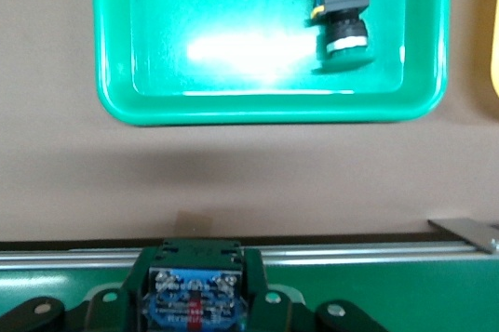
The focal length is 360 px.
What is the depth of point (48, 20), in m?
0.280
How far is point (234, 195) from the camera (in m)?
0.291
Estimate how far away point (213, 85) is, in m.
0.281
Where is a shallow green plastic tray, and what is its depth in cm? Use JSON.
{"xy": [207, 42], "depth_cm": 27.8}
